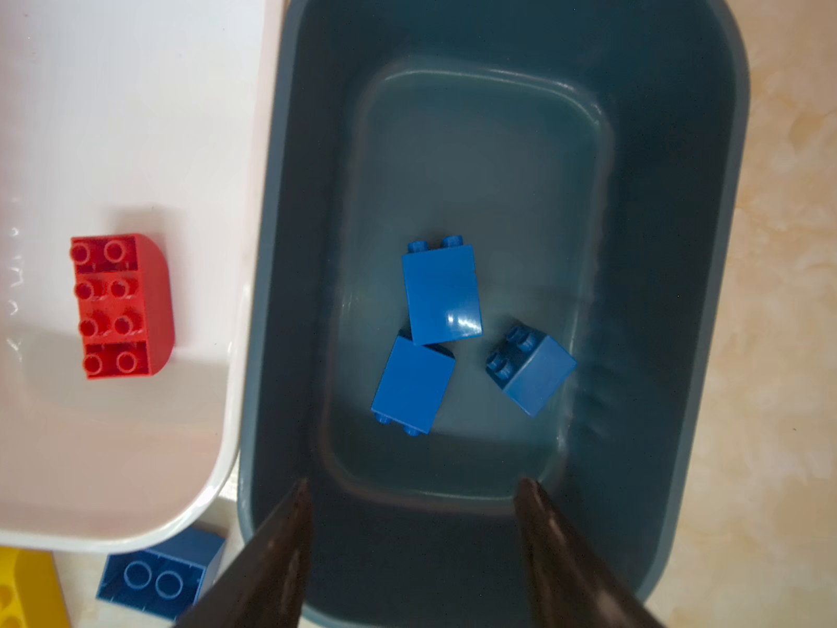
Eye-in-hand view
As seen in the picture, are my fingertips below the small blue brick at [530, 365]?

Yes.

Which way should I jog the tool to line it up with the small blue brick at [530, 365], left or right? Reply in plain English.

Hmm, right.

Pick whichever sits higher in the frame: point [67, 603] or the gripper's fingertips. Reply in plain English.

The gripper's fingertips are higher in the frame.

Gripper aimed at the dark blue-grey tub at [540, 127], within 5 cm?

no

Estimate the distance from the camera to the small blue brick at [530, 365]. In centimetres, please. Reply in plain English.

Around 15.8 cm.

